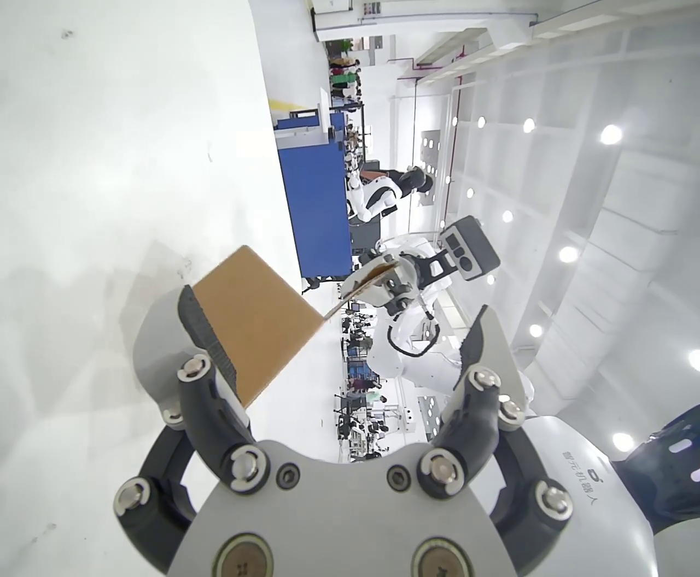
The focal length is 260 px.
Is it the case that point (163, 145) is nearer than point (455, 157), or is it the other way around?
point (163, 145)

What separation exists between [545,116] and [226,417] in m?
6.76

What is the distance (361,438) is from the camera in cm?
606.5

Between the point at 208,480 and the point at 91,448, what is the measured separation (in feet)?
0.47

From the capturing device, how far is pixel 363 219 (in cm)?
233.9

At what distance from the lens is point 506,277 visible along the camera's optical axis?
19.809 ft

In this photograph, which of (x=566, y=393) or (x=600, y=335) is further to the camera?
(x=566, y=393)

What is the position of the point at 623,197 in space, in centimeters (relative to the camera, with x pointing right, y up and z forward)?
(420.0, 146.1, 355.7)

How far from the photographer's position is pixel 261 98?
0.45 metres

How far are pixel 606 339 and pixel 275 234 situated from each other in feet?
18.91

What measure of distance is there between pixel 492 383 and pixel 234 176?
372 millimetres

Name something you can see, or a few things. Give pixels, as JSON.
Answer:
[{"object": "carton", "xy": [251, 318]}]

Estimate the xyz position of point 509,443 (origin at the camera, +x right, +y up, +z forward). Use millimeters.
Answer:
(49, -43, 73)

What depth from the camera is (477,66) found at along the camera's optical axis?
587.2cm

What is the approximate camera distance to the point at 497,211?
598.4 cm

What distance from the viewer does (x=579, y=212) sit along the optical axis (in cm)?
424.8

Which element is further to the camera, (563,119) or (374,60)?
(374,60)

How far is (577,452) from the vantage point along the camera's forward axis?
38.7 centimetres
